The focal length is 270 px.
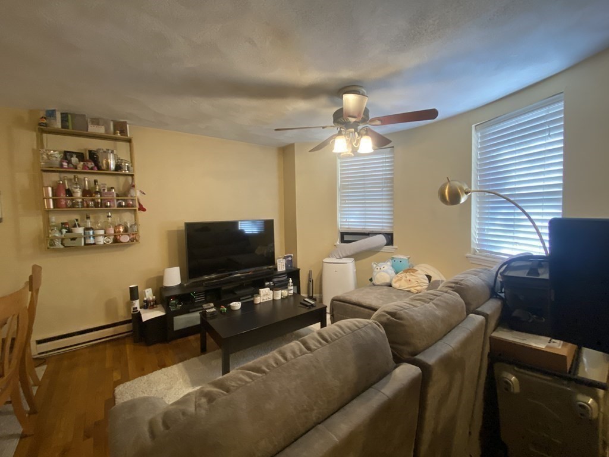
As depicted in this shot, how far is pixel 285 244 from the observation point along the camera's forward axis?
4258mm

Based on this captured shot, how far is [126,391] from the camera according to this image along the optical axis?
2049 millimetres

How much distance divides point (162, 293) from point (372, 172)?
3033 millimetres

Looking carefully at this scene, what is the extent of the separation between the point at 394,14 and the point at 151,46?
140 centimetres

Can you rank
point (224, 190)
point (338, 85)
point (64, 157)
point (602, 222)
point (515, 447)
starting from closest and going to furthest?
point (602, 222)
point (515, 447)
point (338, 85)
point (64, 157)
point (224, 190)

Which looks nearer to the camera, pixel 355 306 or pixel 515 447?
pixel 515 447

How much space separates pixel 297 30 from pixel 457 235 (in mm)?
2571

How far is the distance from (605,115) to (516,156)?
0.65 metres

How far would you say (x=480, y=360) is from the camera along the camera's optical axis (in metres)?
1.40

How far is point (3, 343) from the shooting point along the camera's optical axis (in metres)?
2.00

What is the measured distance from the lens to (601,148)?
1.79m

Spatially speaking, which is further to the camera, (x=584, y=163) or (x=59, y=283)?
(x=59, y=283)

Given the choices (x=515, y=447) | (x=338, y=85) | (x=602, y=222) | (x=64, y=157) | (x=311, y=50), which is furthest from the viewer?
(x=64, y=157)

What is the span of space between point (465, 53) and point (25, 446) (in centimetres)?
366

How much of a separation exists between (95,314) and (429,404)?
328 cm

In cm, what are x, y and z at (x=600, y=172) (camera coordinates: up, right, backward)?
(37, 199, -180)

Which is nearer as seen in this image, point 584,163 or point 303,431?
point 303,431

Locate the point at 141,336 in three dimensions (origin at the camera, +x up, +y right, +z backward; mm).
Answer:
(-1143, -1729, -2848)

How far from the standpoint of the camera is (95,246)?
9.16 ft

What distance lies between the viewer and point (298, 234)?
402 cm

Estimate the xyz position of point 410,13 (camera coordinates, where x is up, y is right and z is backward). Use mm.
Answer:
(1111, 547, -1394)

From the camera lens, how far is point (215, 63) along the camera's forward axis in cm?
179

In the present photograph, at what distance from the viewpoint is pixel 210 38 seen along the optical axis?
155 cm
